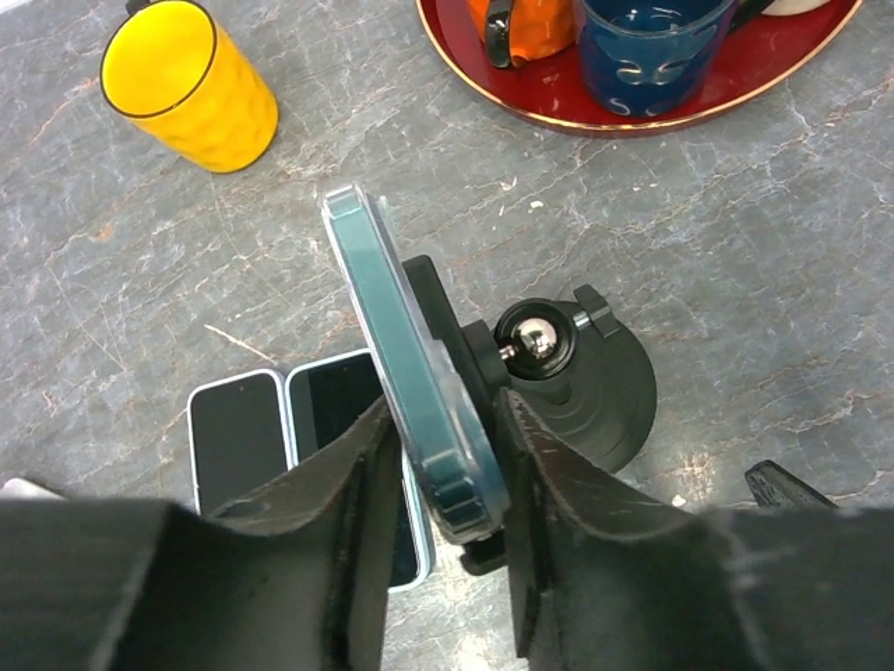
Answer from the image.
A robot computes the horizontal offset from the dark blue mug near [647, 49] to the phone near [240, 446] in image pixels, with x increasing rightward. Is that offset positive or negative?
A: negative
B: positive
A
Does moving the dark blue mug near [647, 49] a short way to the left in the image take it farther from the phone?
A: no
B: yes
A
If a laser pointer's dot moved from the orange mug near [520, 31] to the yellow mug near [175, 73] on a screen displaying this picture, would it travel right or left?
A: left
B: right
A
If a cloth were dragged sideways across the view toward the left, which would be the final one it met, the yellow mug near [175, 73] or the orange mug near [520, 31]?
A: the yellow mug
B: the orange mug
A
